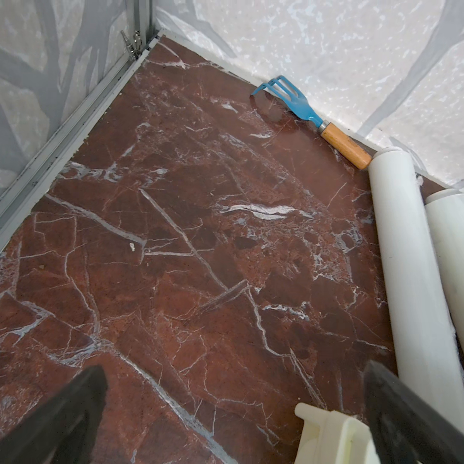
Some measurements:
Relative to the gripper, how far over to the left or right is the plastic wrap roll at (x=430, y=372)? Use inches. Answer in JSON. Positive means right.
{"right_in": 7.8}
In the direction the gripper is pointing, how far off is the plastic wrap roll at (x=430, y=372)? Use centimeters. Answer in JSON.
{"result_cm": 10.9}
